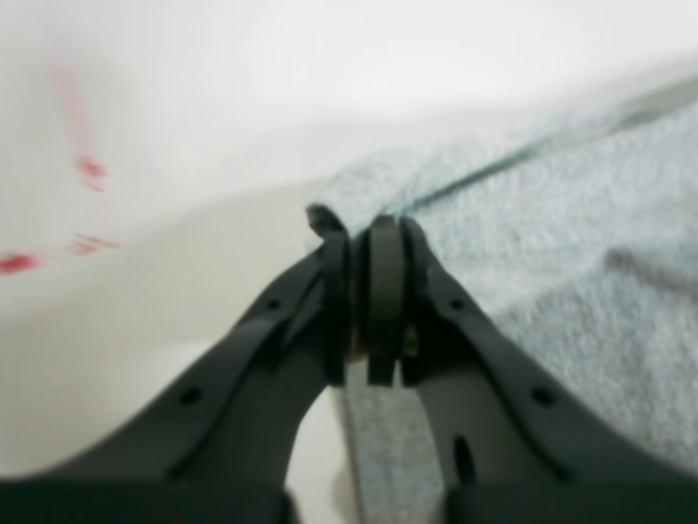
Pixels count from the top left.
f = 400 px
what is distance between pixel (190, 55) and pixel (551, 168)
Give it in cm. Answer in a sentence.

The distance from pixel (190, 55) to pixel (551, 168) is 19.2 centimeters.

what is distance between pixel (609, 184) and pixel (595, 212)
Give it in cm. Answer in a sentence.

The distance from pixel (609, 184) to pixel (595, 212) is 1.3 centimeters.

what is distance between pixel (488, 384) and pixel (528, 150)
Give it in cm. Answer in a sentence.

The distance from pixel (488, 384) to pixel (528, 150) is 13.3 centimeters.

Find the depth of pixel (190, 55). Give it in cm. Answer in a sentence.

The z-distance from the camera to pixel (190, 55) is 21.7 centimeters.

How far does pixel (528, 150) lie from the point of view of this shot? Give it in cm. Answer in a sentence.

Looking through the camera, pixel (528, 150) is about 16.5 centimeters away.

